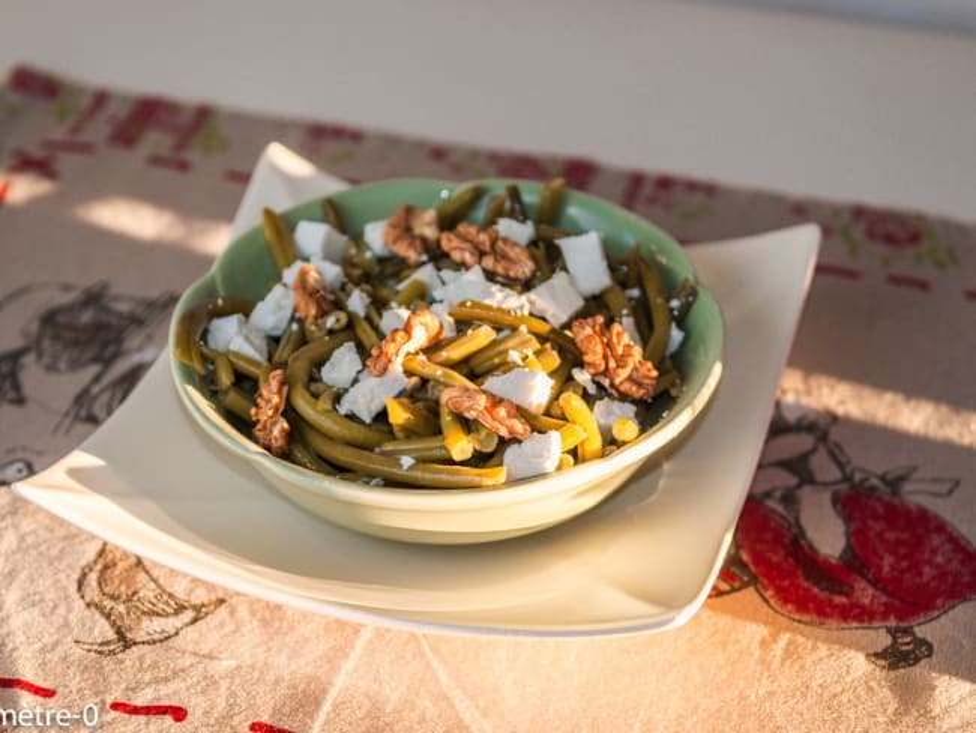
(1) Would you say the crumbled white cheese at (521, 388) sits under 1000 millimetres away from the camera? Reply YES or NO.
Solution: YES.
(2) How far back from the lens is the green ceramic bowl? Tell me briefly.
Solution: Approximately 501 millimetres.
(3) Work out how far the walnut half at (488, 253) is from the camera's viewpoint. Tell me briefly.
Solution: 595 millimetres from the camera.
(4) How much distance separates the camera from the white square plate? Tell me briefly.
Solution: 523 millimetres, roughly.
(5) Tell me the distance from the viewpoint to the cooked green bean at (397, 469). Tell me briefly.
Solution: About 520 millimetres.
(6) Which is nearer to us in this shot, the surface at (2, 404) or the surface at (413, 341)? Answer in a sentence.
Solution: The surface at (413, 341) is closer to the camera.
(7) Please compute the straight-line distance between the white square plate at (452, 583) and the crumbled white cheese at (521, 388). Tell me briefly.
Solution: Best guess: 59 millimetres.
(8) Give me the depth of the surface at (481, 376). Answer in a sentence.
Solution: Its depth is about 550 millimetres.
